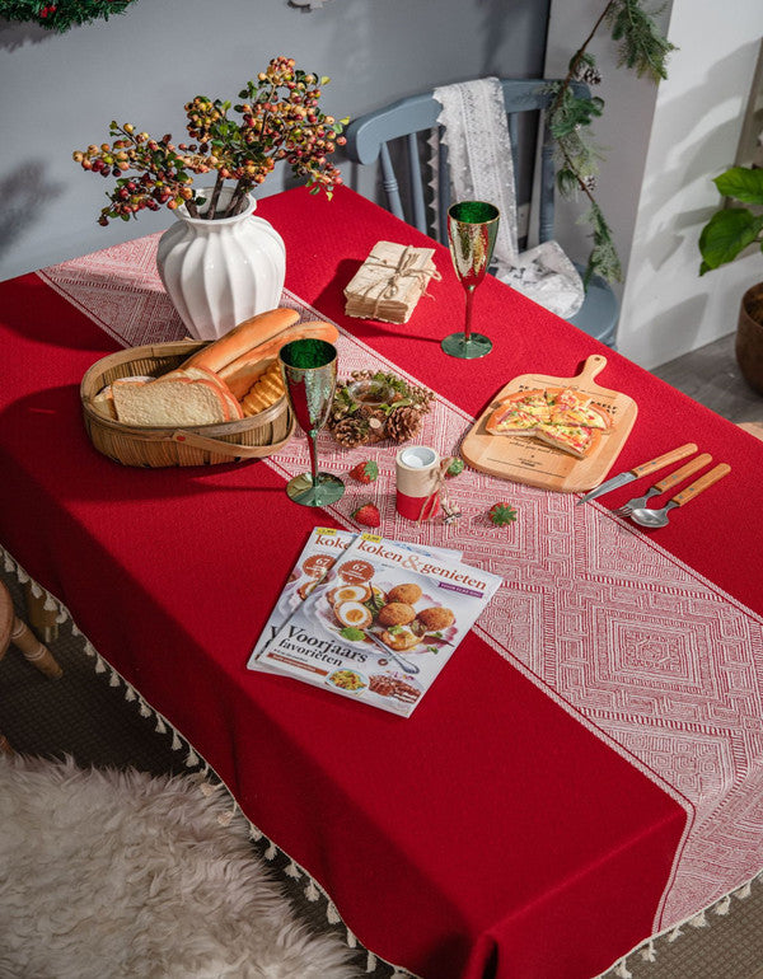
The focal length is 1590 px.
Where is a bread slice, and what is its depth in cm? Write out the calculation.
Location: (169, 403)
Edge pixels: (115, 401), (229, 407)
Size in the image = √((229 - 115)² + (407 - 401)²) = 114 px
Actual size ≈ 15.5 cm
Distance = focal length × actual size / size in the image = 1590 × 15.5 / 114 = 216.2 cm
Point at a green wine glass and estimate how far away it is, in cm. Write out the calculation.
Location: (310, 412)
Edge pixels: (307, 340), (316, 505)
Size in the image = √((316 - 307)² + (505 - 340)²) = 165 px
Actual size ≈ 21.2 cm
Distance = focal length × actual size / size in the image = 1590 × 21.2 / 165 = 204.3 cm
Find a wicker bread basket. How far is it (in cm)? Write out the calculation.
Location: (174, 438)
Edge pixels: (80, 392), (284, 445)
Size in the image = √((284 - 80)² + (445 - 392)²) = 211 px
Actual size ≈ 28.6 cm
Distance = focal length × actual size / size in the image = 1590 × 28.6 / 211 = 215.5 cm
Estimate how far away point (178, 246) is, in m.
2.31
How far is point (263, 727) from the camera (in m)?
1.87
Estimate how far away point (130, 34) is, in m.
2.77
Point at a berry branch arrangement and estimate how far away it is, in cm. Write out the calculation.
Location: (223, 148)
Edge pixels: (83, 168), (347, 120)
Size in the image = √((347 - 83)² + (168 - 120)²) = 268 px
Actual size ≈ 37.9 cm
Distance = focal length × actual size / size in the image = 1590 × 37.9 / 268 = 224.9 cm
